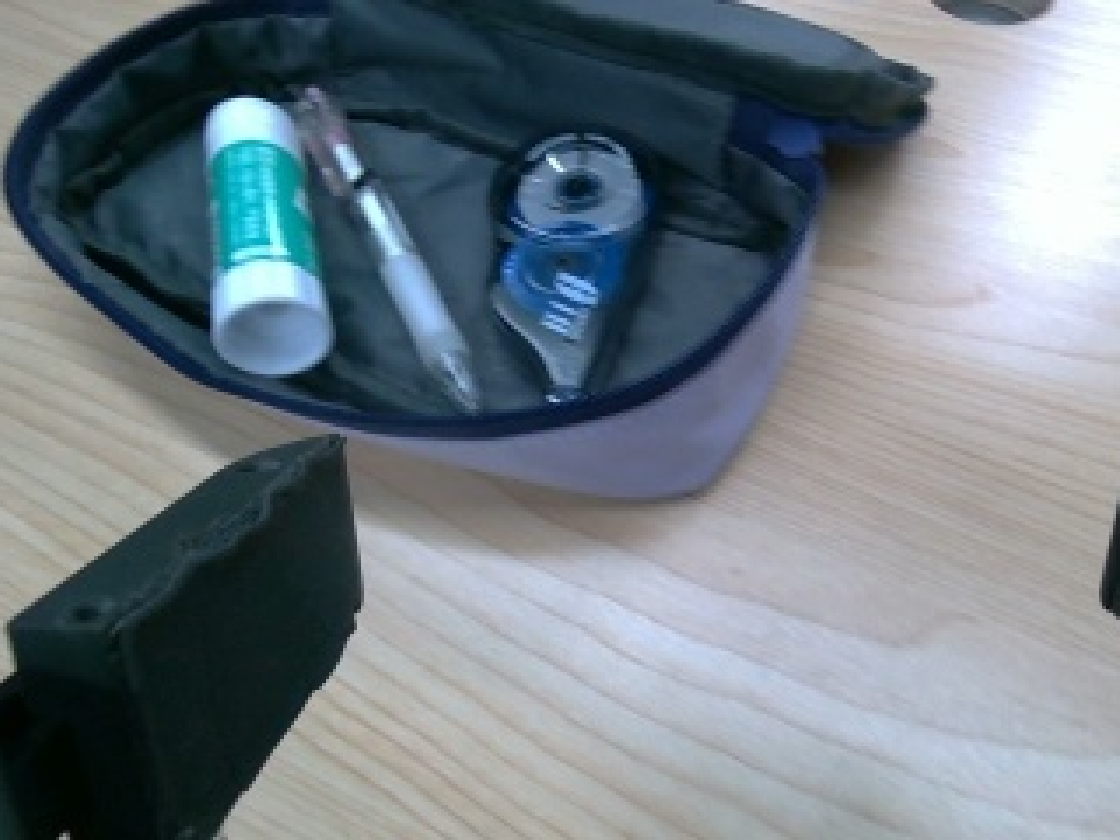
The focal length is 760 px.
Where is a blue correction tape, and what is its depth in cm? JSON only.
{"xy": [572, 257], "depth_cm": 19.6}
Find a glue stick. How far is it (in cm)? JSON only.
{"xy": [264, 232], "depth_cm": 18.7}
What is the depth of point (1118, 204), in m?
0.232
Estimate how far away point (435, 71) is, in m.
0.244
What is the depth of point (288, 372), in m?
0.188
